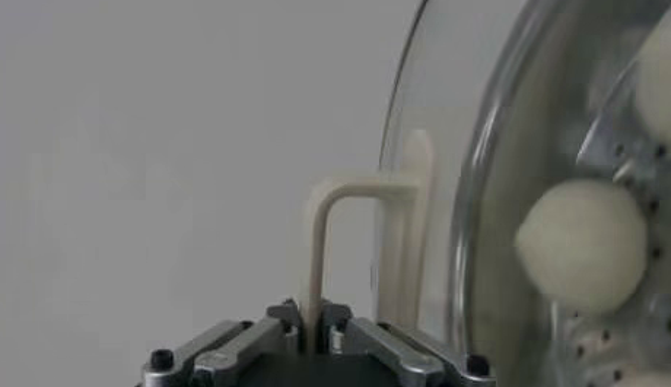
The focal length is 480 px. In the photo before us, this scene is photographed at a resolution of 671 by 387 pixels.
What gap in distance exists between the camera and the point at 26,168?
451 mm

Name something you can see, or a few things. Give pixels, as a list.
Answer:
- glass cover (461, 139)

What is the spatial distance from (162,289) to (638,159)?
431mm

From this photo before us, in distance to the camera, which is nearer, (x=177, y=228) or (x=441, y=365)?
(x=441, y=365)

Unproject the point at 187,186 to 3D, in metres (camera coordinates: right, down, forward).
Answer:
(-0.152, -0.007, 0.478)

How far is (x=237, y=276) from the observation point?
0.51 metres

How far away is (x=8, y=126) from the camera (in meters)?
0.44

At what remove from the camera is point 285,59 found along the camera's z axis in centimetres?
46.7

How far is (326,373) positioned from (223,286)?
369 mm

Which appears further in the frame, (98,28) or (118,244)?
(118,244)

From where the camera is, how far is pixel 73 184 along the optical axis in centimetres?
46.1

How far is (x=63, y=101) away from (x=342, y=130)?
27.7 centimetres

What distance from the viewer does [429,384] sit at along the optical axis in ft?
0.49

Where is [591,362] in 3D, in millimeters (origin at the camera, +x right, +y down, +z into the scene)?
(147, 98, 292)

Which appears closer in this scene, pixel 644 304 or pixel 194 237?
pixel 644 304

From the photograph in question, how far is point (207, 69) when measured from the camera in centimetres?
45.8

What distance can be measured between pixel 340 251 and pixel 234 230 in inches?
4.60

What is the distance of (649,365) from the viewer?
0.26m
